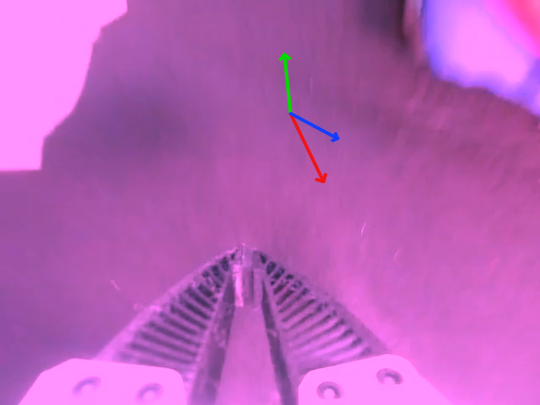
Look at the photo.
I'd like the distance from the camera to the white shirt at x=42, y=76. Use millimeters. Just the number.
189
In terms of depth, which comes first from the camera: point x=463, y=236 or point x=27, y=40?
point x=27, y=40
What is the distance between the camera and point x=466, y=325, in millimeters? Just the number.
232
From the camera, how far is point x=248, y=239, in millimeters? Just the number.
209
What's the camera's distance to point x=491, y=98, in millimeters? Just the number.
227
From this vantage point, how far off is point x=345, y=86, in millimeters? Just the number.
211
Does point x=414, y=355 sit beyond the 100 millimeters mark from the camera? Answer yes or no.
Yes
